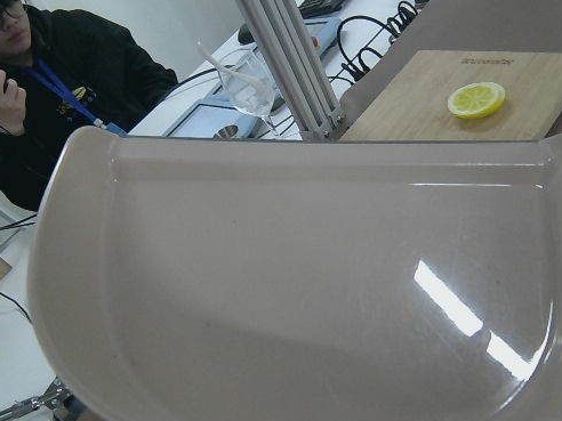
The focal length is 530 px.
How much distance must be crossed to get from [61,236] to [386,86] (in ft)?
1.996

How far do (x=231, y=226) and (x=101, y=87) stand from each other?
54.72 inches

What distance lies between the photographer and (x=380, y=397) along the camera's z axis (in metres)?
0.213

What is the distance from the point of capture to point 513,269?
23.4 cm

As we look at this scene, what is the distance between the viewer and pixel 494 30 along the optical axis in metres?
0.745

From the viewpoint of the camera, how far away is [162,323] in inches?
9.20

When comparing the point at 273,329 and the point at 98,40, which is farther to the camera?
the point at 98,40

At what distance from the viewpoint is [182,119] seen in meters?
1.167

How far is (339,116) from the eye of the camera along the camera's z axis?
2.407 ft

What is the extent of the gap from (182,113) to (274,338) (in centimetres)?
106.6

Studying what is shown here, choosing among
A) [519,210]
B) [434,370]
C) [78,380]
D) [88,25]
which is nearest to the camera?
[78,380]

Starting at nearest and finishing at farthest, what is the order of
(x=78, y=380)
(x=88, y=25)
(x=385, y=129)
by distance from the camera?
(x=78, y=380), (x=385, y=129), (x=88, y=25)

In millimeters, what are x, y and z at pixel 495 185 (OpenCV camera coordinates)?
(105, -12, 256)

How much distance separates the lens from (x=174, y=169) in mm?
273

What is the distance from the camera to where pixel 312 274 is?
0.799 ft

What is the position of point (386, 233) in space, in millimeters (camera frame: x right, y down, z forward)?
(50, 11, 250)

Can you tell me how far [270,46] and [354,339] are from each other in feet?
1.618

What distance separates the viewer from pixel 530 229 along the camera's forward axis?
242 mm

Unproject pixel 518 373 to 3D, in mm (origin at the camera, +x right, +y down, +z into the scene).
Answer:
(98, 67, 211)

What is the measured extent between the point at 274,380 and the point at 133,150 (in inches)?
5.38

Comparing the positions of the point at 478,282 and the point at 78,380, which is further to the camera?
the point at 478,282

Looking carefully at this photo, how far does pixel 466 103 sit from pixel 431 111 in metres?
0.056

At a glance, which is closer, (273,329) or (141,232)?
(273,329)
